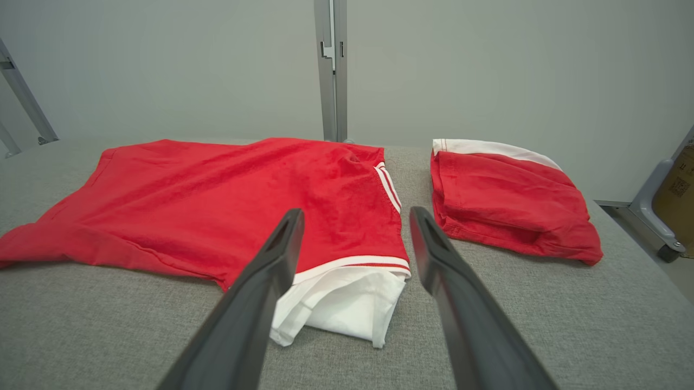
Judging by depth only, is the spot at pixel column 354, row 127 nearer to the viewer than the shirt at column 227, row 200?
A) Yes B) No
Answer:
B
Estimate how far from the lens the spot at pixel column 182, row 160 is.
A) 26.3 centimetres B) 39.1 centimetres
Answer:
B
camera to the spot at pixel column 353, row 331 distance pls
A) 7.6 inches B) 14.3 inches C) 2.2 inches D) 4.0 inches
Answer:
A
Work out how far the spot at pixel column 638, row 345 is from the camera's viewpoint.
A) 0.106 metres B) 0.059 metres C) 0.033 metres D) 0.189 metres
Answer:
D
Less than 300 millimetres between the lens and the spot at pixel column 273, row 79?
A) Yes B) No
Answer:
B
